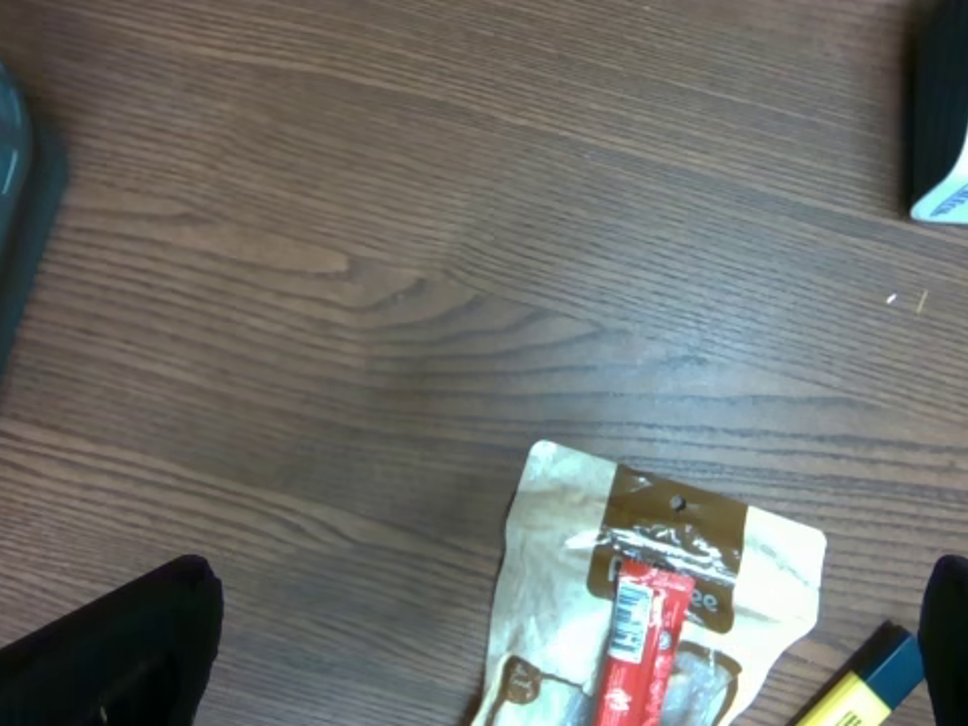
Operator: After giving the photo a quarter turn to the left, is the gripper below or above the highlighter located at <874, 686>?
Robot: below
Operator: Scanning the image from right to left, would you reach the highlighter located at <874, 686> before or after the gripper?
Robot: before
